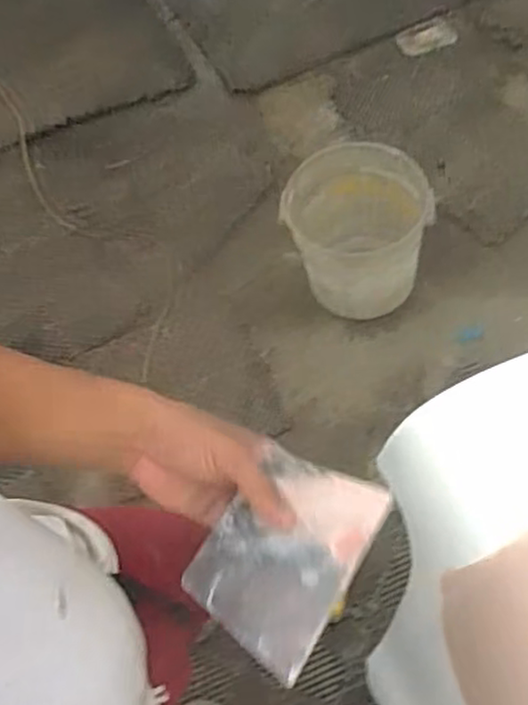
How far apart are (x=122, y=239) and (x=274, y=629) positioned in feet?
5.32

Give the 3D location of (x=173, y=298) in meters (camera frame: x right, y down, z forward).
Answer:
(-0.218, -0.140, 1.847)

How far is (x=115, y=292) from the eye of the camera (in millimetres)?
1877

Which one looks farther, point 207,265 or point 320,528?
point 207,265

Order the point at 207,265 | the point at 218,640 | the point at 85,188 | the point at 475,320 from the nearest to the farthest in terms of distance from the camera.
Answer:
1. the point at 218,640
2. the point at 475,320
3. the point at 207,265
4. the point at 85,188

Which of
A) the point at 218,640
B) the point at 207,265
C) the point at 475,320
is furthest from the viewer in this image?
the point at 207,265

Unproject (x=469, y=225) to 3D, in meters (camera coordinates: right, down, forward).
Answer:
(0.537, -0.331, 1.759)

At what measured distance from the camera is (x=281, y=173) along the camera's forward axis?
1921mm

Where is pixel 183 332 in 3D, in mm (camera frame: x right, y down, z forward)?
(-186, -52, 1785)

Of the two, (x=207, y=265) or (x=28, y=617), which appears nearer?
(x=28, y=617)

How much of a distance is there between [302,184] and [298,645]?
4.404 feet

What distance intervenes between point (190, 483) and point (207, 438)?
0.151 feet

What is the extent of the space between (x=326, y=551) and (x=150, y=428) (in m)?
0.15

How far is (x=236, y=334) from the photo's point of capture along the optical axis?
1.76 meters

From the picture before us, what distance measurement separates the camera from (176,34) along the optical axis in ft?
7.52

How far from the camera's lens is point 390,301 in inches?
65.33

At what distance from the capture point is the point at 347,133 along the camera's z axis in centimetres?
191.3

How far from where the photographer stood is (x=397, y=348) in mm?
1675

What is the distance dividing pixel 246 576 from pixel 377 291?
1.16 metres

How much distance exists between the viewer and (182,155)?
2070 millimetres

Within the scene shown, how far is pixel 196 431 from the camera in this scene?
0.51 m

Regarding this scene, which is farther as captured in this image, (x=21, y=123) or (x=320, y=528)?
(x=21, y=123)

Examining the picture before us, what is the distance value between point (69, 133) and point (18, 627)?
2004mm
